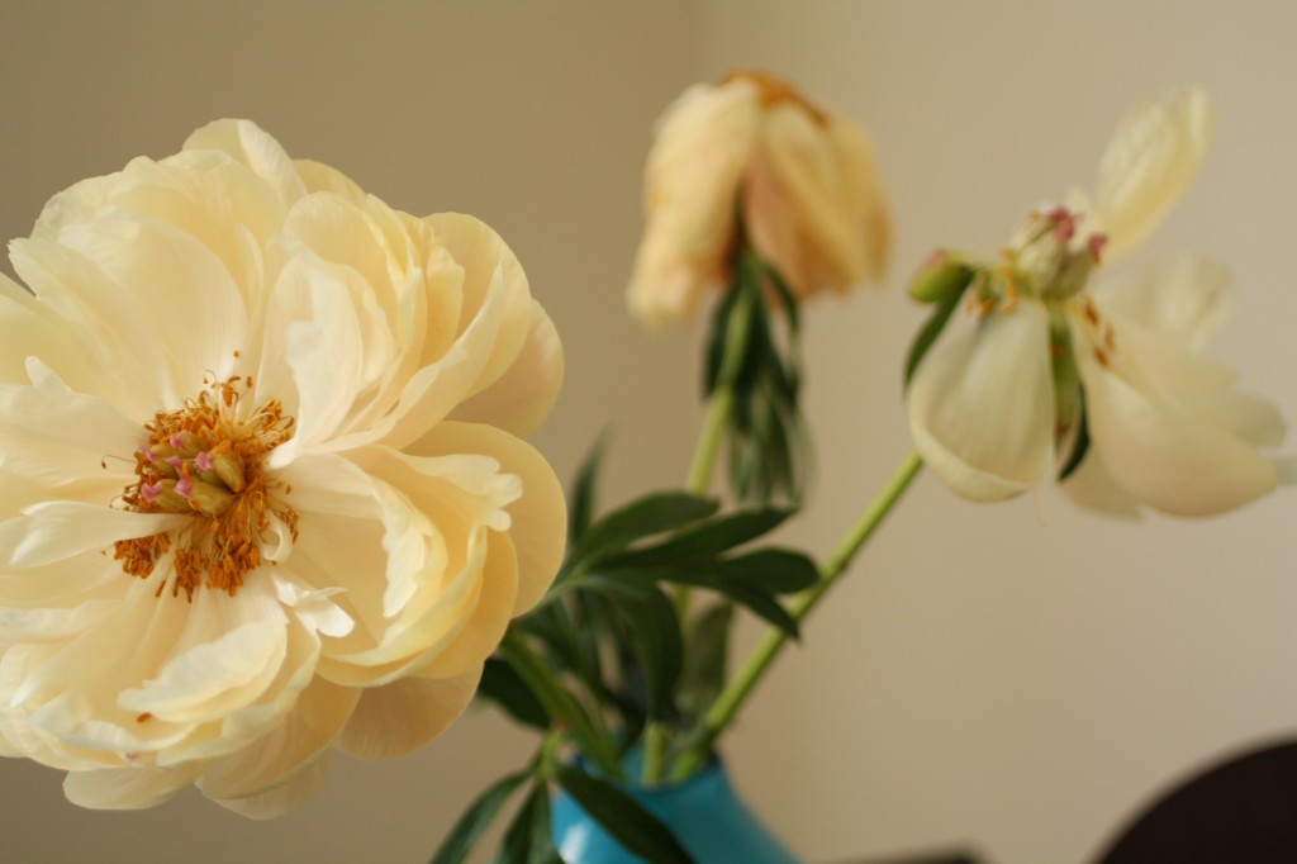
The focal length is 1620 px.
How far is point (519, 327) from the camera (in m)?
0.40
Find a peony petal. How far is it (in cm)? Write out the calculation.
Position in the image: (693, 199)
Edges: (659, 323), (726, 85)
Size in pixels = sqrt((726 - 659)**2 + (323 - 85)**2) = 247 px
Real size ~ 9.6 cm
Distance = focal length * real size / size in pixels = 1620 * 9.6 / 247 = 63.0 cm
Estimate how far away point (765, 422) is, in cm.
64.3
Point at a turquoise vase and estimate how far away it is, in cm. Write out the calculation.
Position in the image: (684, 816)
Edges: (554, 826), (764, 826)
Size in pixels = 764 - 554 = 210 px
Real size ~ 6.9 cm
Distance = focal length * real size / size in pixels = 1620 * 6.9 / 210 = 53.2 cm
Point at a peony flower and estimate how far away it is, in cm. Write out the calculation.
Position in the image: (1100, 350)
Edges: (1065, 487), (1174, 94)
Size in pixels = sqrt((1174 - 1065)**2 + (487 - 94)**2) = 408 px
Real size ~ 12.4 cm
Distance = focal length * real size / size in pixels = 1620 * 12.4 / 408 = 49.2 cm
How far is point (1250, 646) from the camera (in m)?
0.83
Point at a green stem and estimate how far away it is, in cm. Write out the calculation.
Position in the image: (798, 613)
Edges: (673, 777), (917, 455)
Size in pixels = sqrt((917 - 673)**2 + (777 - 455)**2) = 404 px
Real size ~ 13.0 cm
Distance = focal length * real size / size in pixels = 1620 * 13.0 / 404 = 52.1 cm
